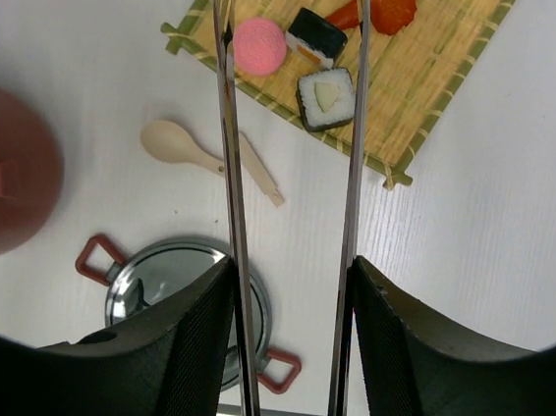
- the pink disc at pixel <258, 41> est. width (centimeters): 4.1
- camera range to the pink disc at pixel <258, 41> (centimeters): 29.8
